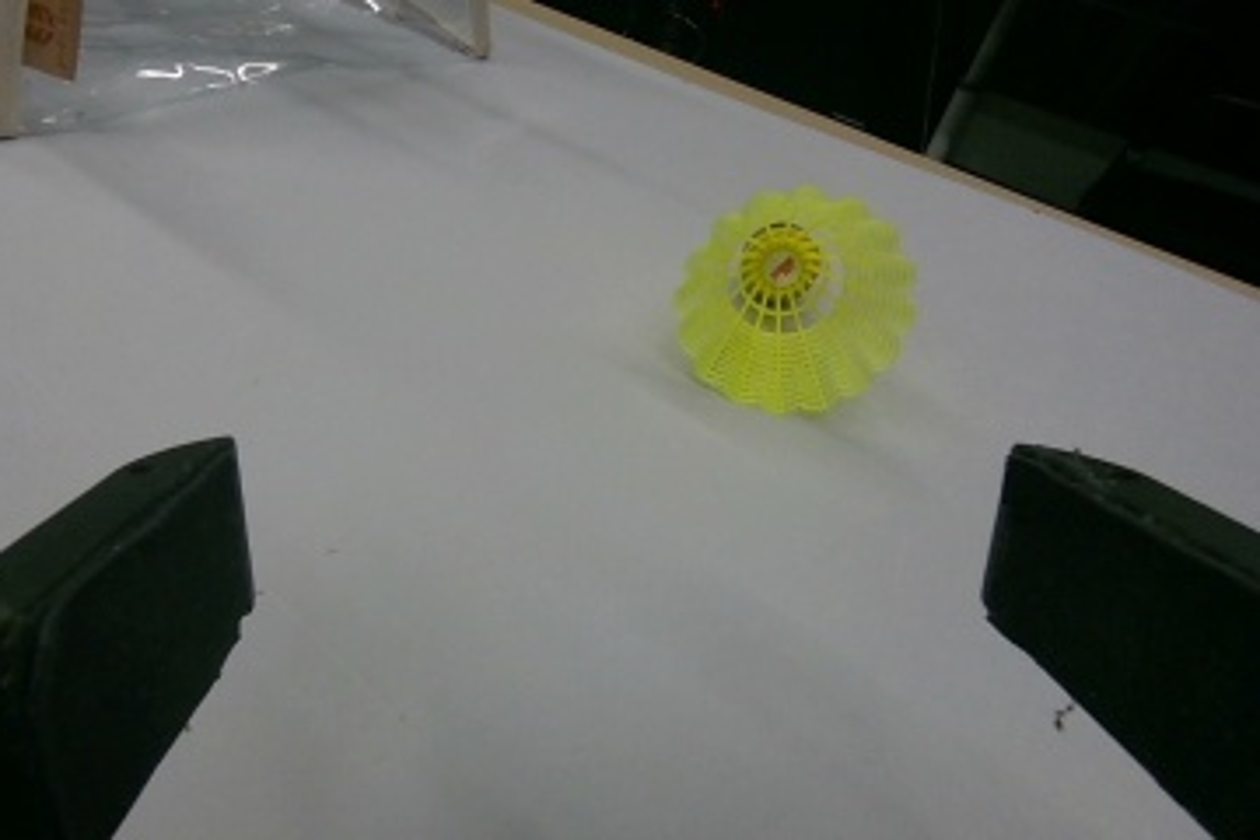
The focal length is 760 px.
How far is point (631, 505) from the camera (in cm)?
19.4
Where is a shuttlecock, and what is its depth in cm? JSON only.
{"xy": [796, 288], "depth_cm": 24.4}
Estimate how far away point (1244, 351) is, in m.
0.299
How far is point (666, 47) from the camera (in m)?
1.858
